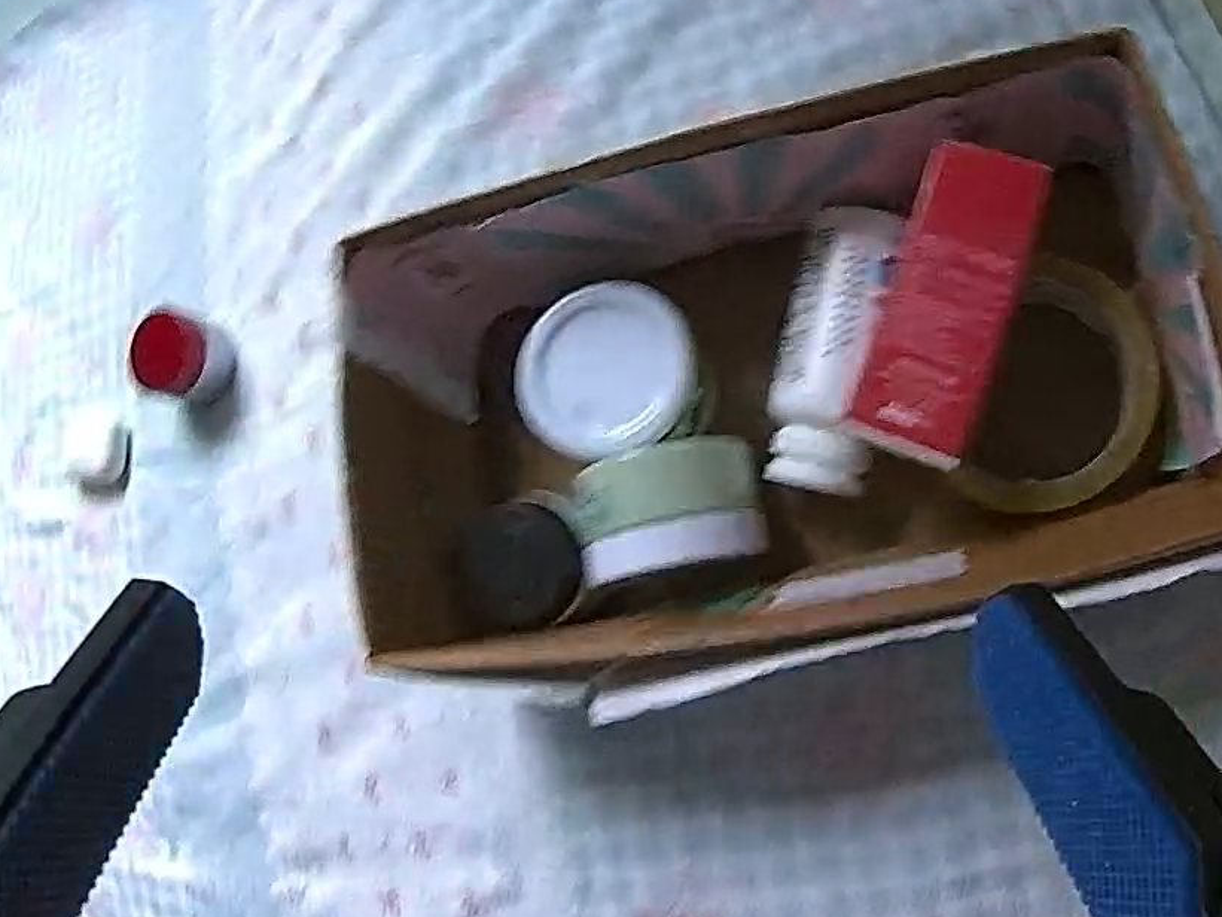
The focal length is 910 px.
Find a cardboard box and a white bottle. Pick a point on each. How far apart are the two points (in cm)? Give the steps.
Cardboard box: pixel (707, 212), depth ≈ 35.4 cm
White bottle: pixel (840, 286), depth ≈ 32.6 cm
Difference in the image plane ≈ 5.5 cm
Depth difference = 35.4 − 32.6 = 2.8 cm
Total distance = √(difference in the image plane² + depth difference²) = √(5.5² + 2.8²) = 6.2 cm
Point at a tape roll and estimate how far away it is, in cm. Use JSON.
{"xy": [1063, 286], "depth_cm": 30.2}
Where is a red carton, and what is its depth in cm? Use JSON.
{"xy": [971, 232], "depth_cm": 27.5}
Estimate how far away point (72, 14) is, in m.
0.677
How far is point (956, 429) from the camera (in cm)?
26.3
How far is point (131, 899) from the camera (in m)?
0.438
